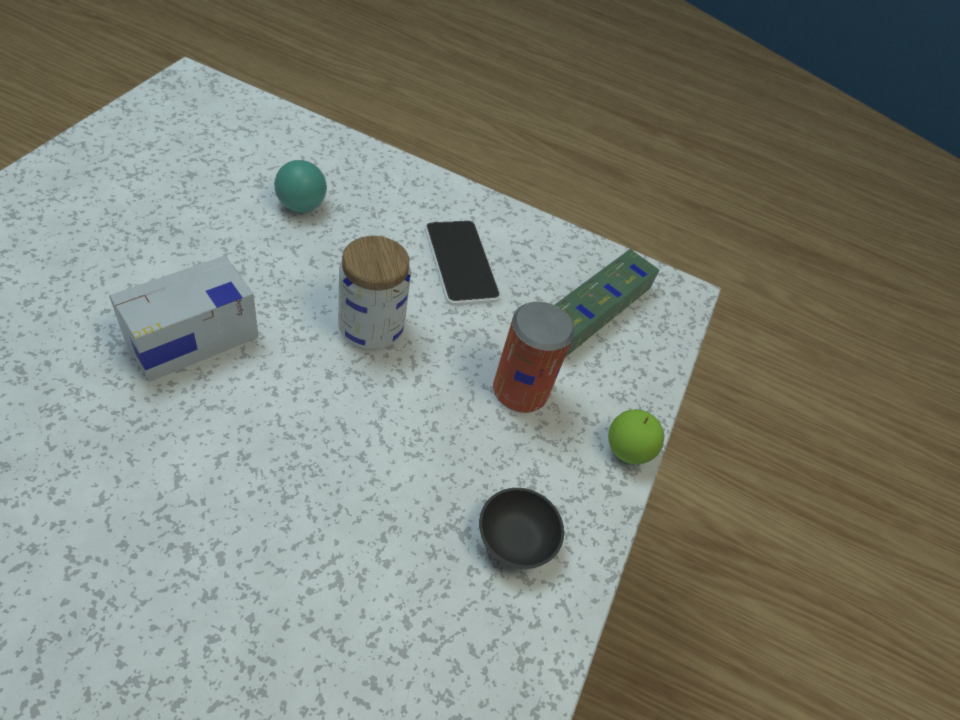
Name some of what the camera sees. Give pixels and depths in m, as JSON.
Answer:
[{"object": "phone", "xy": [462, 263], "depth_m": 0.943}, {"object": "jar", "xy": [373, 292], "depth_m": 0.766}]

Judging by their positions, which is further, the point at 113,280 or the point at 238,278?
the point at 113,280

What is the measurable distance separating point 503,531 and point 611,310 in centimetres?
32.6

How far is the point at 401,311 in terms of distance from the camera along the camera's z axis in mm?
812

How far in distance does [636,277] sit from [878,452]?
1.215 metres

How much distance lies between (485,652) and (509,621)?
0.121 ft

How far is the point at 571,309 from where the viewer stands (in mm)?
883

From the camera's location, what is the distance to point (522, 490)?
729 mm

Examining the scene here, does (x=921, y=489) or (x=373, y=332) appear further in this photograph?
(x=921, y=489)

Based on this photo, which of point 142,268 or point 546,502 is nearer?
point 546,502

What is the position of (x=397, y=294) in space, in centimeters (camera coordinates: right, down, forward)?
(-8.9, -7.0, 77.9)

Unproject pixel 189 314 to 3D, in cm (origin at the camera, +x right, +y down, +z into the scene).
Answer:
(-29.6, -4.6, 73.9)

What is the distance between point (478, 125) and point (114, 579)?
201.5cm

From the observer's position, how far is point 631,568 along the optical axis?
1500mm

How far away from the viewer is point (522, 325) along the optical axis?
0.739 metres

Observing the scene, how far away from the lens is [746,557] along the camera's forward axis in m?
1.559

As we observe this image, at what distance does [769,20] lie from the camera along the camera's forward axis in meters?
3.009

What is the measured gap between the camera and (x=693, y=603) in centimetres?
147.5
